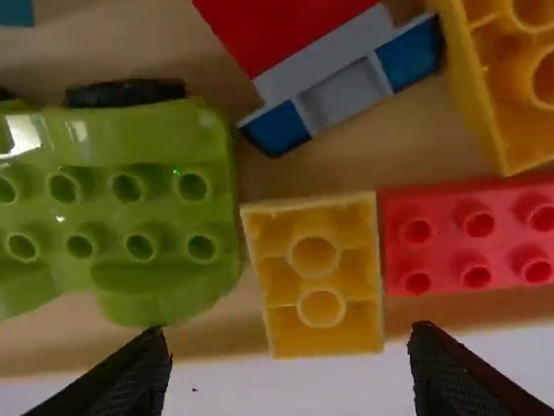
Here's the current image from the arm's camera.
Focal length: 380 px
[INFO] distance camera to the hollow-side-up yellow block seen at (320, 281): 0.10 metres
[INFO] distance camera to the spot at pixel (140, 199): 0.09 metres
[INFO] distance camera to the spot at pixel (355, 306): 0.10 metres
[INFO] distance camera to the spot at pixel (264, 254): 0.10 metres
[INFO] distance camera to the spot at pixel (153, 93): 0.09 metres
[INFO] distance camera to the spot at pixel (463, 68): 0.08 metres
